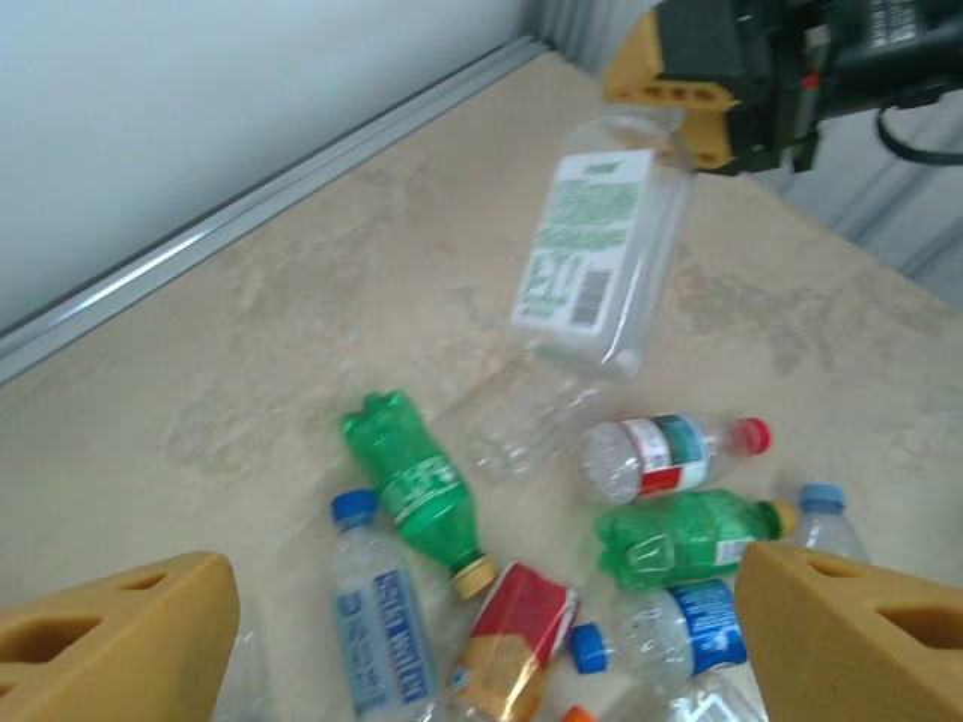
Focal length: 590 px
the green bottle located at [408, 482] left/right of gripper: left
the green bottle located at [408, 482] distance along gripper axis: 257 millimetres
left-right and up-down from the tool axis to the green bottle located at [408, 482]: left 49 millimetres / down 184 millimetres
